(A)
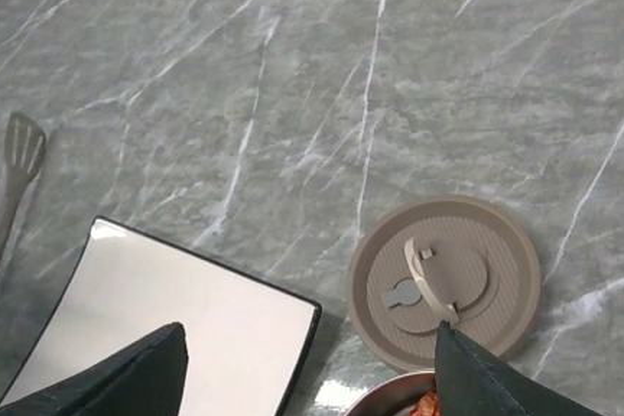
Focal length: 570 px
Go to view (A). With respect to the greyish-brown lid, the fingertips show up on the left side of the frame.
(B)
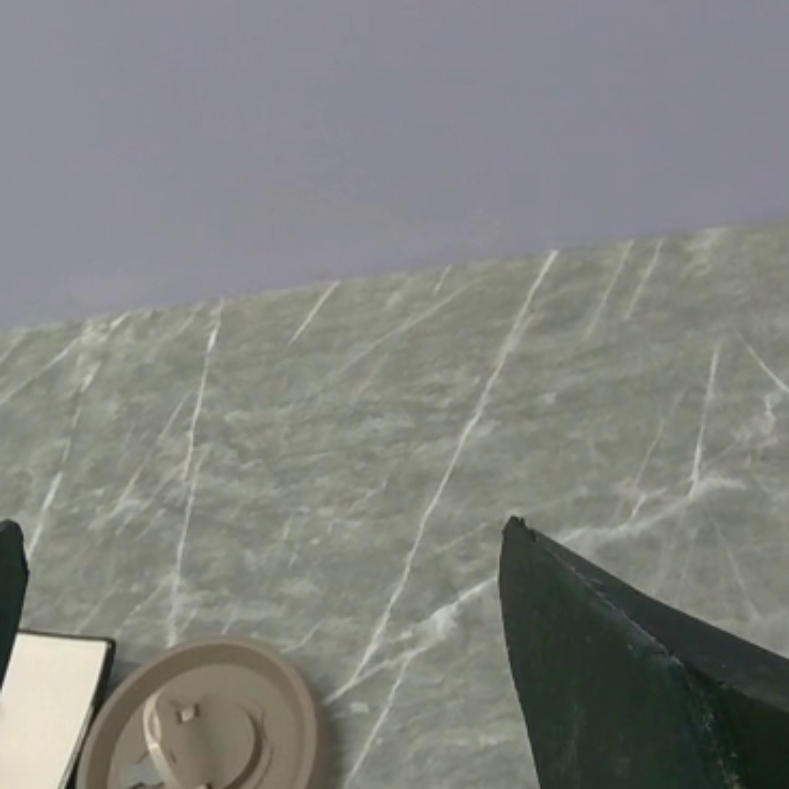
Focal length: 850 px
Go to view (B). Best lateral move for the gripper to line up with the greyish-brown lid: left.
